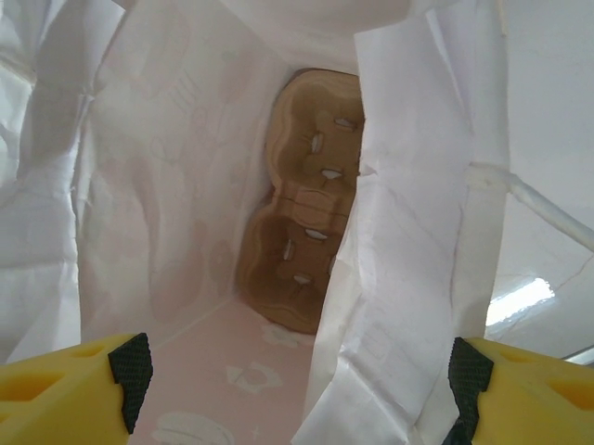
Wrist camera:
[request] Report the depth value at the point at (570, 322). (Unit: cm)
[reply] 29.0 cm
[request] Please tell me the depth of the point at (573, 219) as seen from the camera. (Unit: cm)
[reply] 28.2 cm
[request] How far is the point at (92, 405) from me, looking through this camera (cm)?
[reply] 7.0 cm
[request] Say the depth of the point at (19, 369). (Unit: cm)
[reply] 7.1 cm
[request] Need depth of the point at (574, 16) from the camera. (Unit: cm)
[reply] 26.9 cm
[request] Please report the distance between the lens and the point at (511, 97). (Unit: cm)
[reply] 28.7 cm
